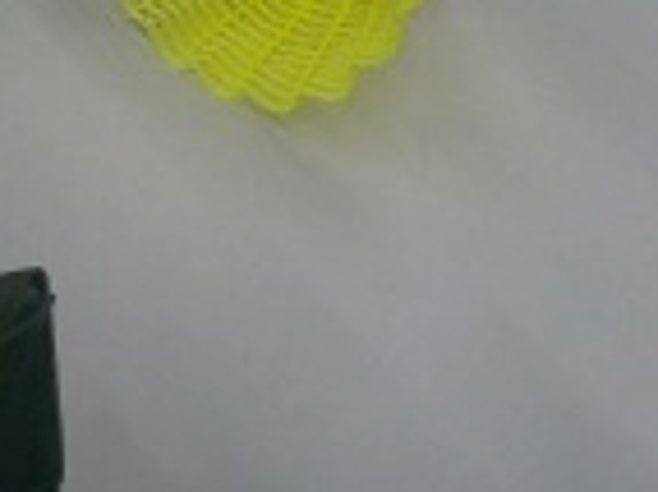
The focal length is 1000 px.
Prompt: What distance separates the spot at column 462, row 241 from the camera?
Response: about 17.3 centimeters

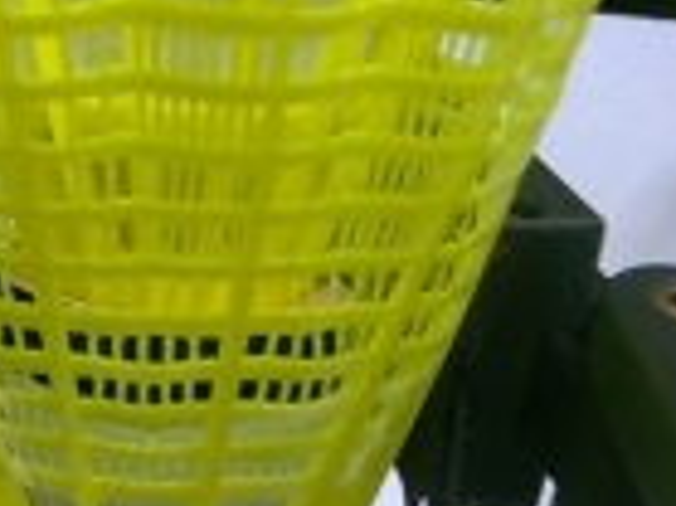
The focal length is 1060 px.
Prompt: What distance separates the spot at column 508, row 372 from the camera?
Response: about 9.3 centimeters

